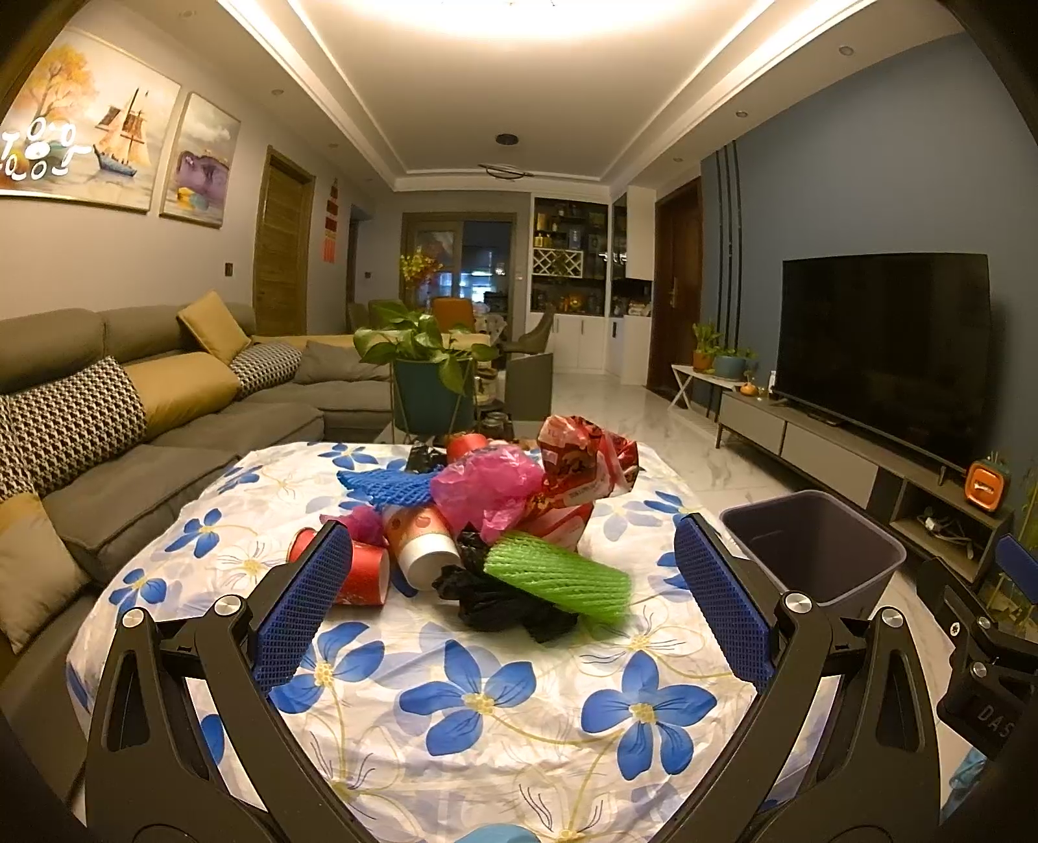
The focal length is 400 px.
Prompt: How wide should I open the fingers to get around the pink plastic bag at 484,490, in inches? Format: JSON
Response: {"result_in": 3.8}

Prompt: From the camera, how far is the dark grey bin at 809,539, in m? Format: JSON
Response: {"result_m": 0.488}

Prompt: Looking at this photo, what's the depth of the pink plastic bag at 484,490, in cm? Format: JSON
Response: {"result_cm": 34.6}

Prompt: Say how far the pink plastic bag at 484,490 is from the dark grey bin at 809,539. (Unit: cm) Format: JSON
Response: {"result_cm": 54.1}

